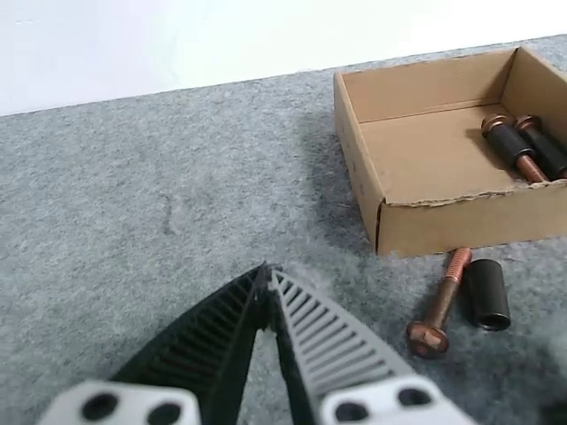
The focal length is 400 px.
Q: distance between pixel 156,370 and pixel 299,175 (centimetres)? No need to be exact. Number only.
24

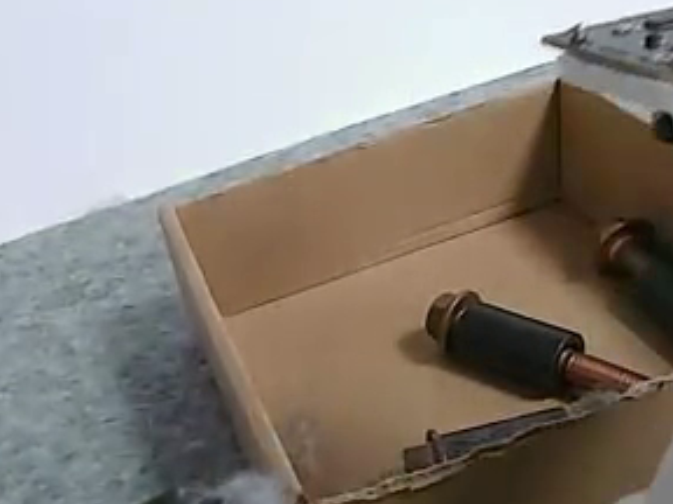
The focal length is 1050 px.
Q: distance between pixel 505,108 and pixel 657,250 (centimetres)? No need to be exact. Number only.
7

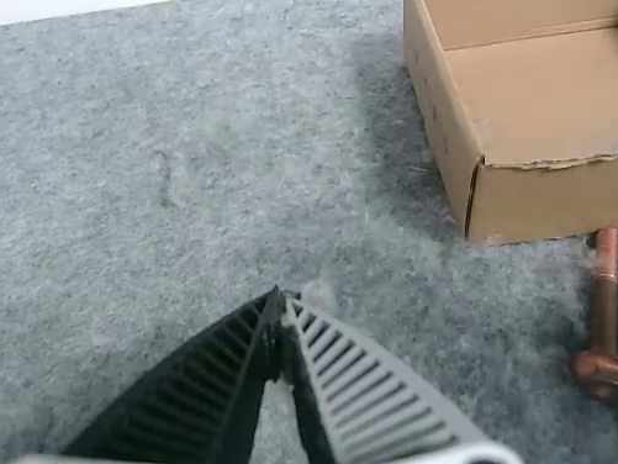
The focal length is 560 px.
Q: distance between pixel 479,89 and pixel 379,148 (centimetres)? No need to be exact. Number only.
7

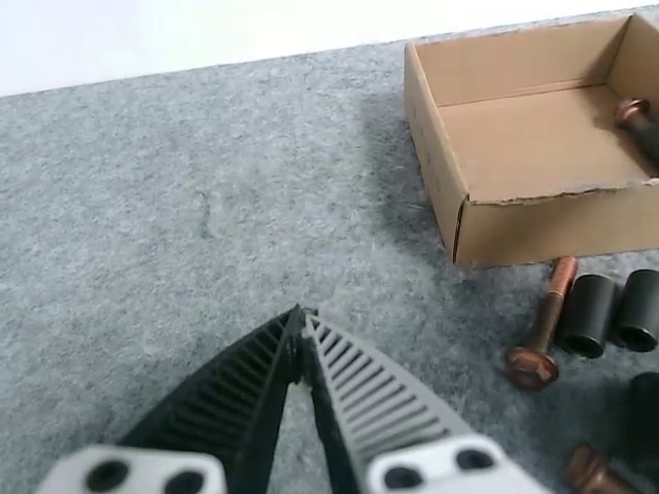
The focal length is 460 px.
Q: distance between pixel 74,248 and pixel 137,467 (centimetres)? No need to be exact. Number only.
25

